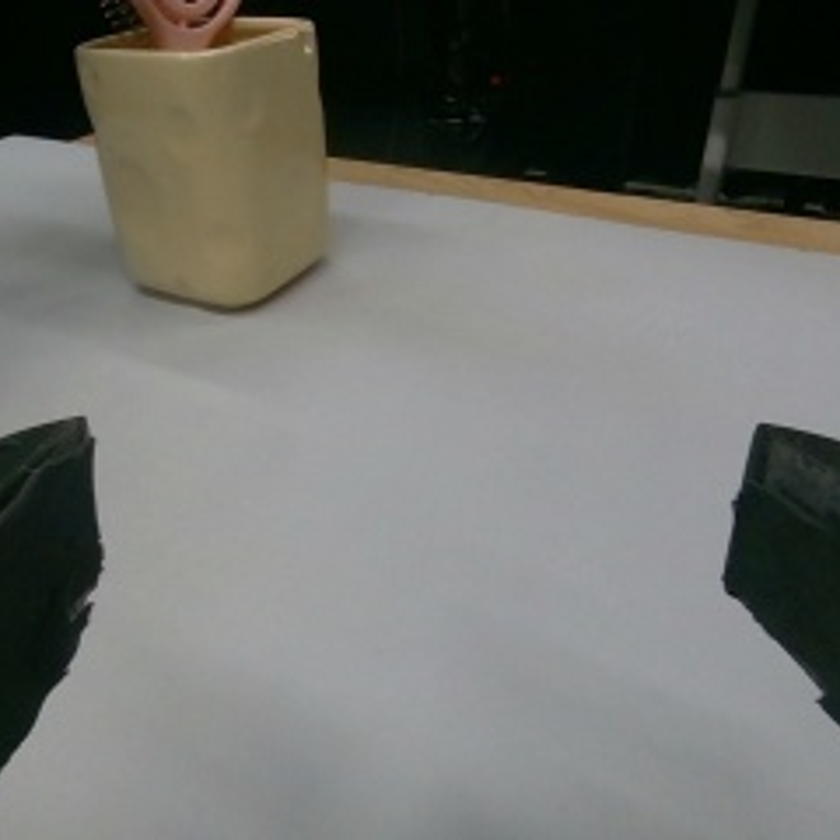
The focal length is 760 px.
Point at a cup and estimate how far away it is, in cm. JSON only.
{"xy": [211, 159], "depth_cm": 30.3}
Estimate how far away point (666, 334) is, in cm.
30.7
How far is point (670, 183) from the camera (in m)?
1.630
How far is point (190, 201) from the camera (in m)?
0.317
